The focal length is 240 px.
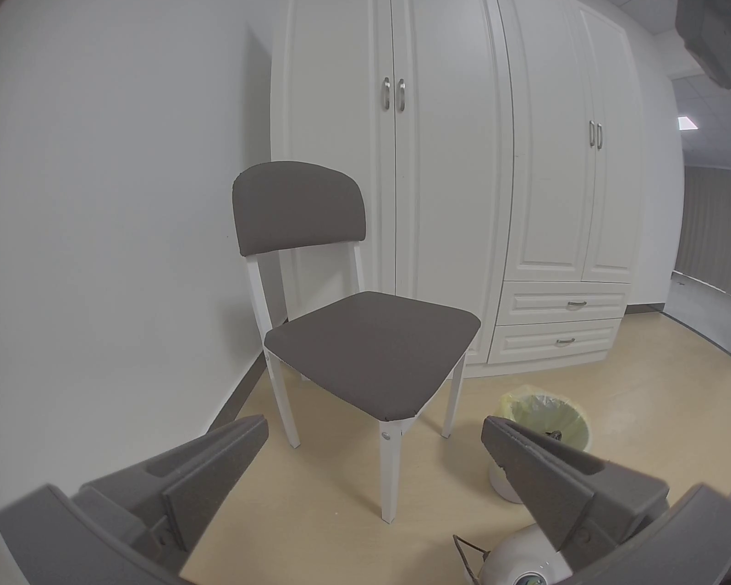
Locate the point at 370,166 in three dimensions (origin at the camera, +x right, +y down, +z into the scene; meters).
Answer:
(0.015, -0.393, 0.691)

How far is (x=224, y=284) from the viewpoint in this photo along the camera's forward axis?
2.590 ft

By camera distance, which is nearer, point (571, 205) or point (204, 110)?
point (204, 110)

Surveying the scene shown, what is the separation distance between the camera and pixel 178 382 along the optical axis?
532 millimetres

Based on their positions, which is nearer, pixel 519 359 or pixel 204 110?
pixel 204 110

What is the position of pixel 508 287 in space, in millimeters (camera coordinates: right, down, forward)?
(534, -22, 798)

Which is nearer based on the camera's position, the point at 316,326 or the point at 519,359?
the point at 316,326

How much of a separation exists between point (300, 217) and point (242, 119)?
0.73m

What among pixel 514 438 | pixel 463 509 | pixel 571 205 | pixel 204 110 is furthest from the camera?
pixel 571 205

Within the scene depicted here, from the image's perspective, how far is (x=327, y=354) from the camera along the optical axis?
40.9cm

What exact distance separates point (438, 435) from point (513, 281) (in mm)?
611

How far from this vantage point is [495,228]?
2.407ft

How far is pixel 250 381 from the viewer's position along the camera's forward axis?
35.44 inches

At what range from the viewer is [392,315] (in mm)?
557

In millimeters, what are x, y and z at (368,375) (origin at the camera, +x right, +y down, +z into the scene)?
(4, 126, 349)

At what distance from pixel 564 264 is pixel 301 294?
1022 mm

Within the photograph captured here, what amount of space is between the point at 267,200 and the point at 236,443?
49.9 centimetres

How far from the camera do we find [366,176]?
0.70 meters

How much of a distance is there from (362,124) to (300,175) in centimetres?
30.1

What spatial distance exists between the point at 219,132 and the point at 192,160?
0.661 feet

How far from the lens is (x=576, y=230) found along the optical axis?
2.334ft

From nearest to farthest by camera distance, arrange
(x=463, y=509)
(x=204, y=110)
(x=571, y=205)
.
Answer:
(x=463, y=509)
(x=204, y=110)
(x=571, y=205)

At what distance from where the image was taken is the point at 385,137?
659mm
